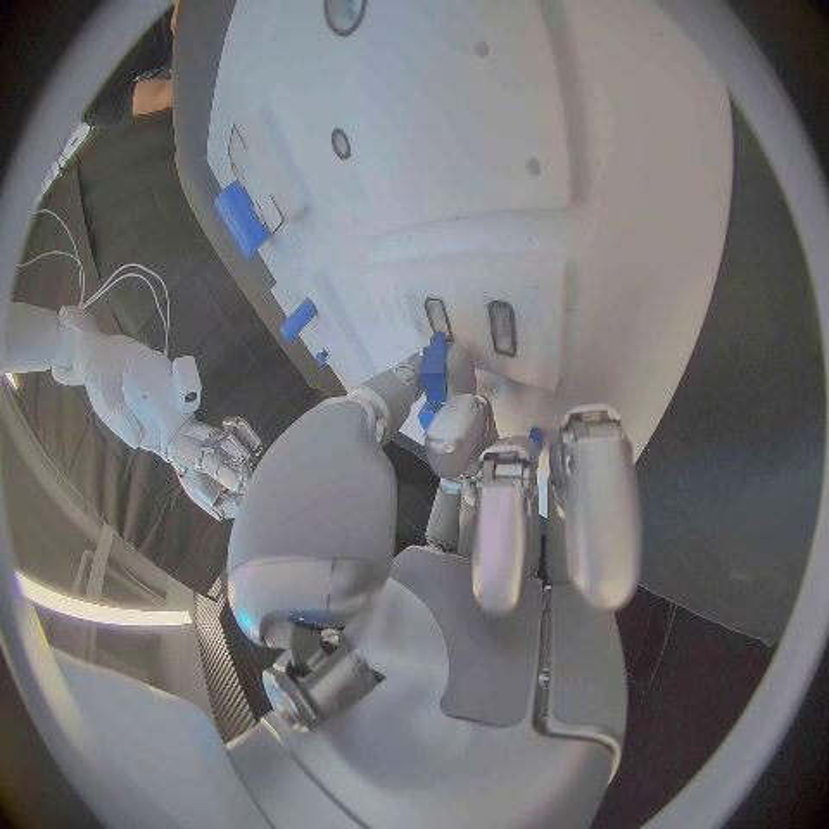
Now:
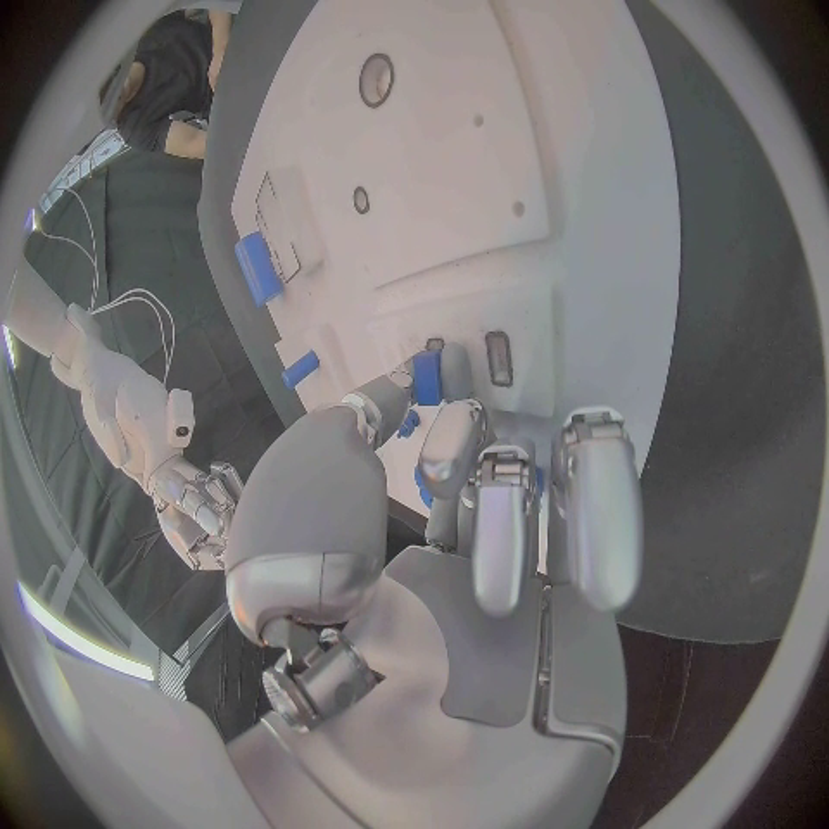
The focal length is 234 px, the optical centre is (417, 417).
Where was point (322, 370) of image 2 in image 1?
[320, 317]
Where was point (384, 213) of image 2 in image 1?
[368, 159]
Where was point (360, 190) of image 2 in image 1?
[338, 133]
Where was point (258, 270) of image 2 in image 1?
[242, 222]
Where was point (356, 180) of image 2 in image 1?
[333, 121]
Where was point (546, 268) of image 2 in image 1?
[563, 239]
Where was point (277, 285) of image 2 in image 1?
[264, 234]
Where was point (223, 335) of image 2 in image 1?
[219, 278]
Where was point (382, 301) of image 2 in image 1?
[376, 251]
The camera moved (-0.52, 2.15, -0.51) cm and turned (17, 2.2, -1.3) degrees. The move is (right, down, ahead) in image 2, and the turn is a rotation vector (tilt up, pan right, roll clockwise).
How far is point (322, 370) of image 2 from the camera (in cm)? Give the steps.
Match in image 1: (320, 317)
Lens distortion: too large to triangulate
Estimated depth ≈ 22.2 cm
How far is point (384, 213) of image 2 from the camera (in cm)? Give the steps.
Match in image 1: (368, 159)
Lens distortion: too large to triangulate
Estimated depth ≈ 10.2 cm
